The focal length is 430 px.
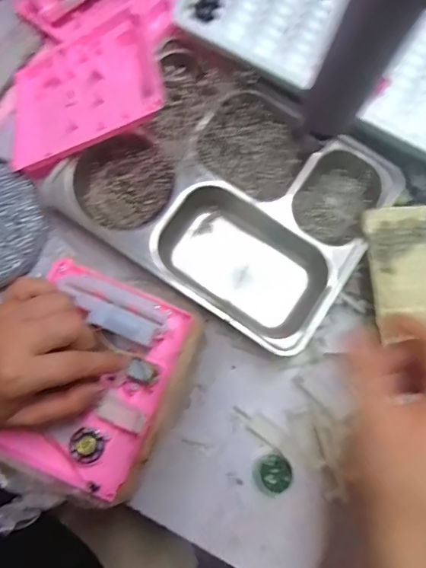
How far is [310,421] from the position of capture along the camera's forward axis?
0.384 meters

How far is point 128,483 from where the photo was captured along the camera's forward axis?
34.4 cm

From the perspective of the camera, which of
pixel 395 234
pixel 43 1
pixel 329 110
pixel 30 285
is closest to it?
pixel 329 110

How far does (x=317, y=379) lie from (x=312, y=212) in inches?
6.38

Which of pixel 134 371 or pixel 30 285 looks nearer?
pixel 30 285

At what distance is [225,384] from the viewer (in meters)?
0.405

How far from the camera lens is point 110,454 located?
35.1 cm

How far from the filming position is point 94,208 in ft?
1.343

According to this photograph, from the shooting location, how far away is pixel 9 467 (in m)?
0.345

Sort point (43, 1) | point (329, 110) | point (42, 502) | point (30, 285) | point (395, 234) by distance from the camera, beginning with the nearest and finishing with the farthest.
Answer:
point (329, 110) → point (30, 285) → point (42, 502) → point (395, 234) → point (43, 1)

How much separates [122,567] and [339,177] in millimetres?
456

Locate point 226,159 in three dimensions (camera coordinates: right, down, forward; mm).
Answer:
(13, -124, 423)

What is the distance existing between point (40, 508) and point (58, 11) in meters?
0.484

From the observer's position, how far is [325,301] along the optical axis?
1.251 feet

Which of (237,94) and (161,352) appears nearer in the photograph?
(161,352)

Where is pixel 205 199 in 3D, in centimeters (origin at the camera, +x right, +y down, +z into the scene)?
(-0.7, -8.2, 41.6)

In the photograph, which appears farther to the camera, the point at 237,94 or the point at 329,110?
the point at 237,94

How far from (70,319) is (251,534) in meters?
0.246

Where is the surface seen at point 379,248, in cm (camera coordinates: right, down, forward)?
(15.1, -3.2, 38.7)

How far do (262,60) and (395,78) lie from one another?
0.127m

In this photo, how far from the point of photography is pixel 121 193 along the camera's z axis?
41.4 centimetres

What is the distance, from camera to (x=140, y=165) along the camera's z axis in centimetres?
41.3

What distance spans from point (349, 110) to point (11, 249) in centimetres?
32.4
